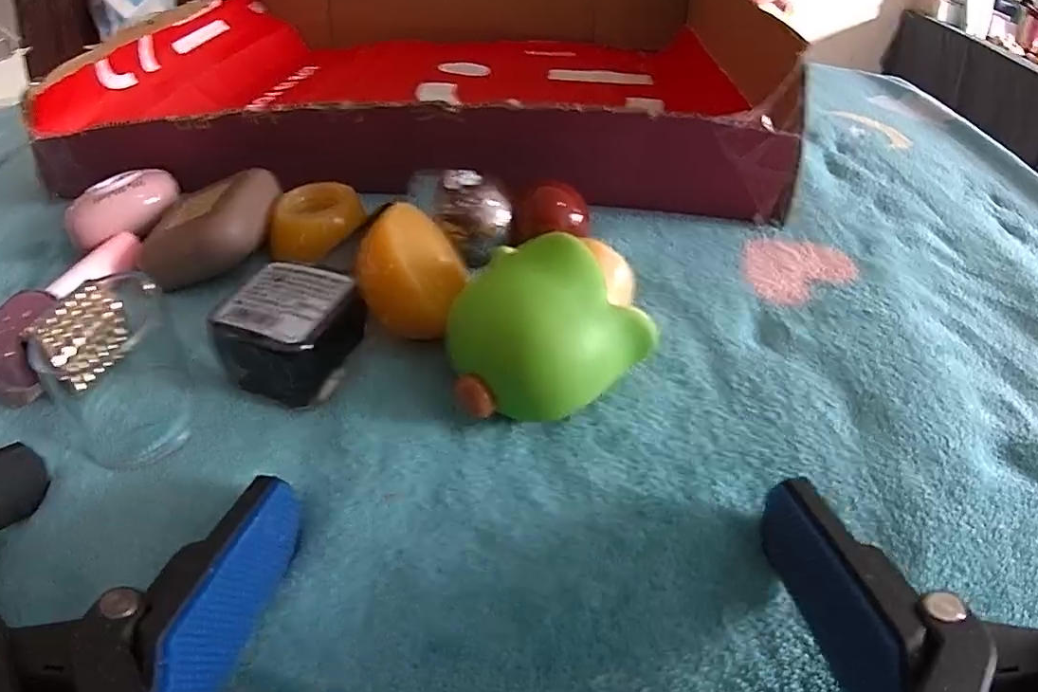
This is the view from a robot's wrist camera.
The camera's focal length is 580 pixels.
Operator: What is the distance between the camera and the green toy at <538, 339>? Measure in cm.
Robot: Around 12.1 cm.
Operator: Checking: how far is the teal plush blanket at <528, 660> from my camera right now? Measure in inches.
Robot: Around 3.5 in.
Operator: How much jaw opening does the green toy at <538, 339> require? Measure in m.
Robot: Around 0.042 m.
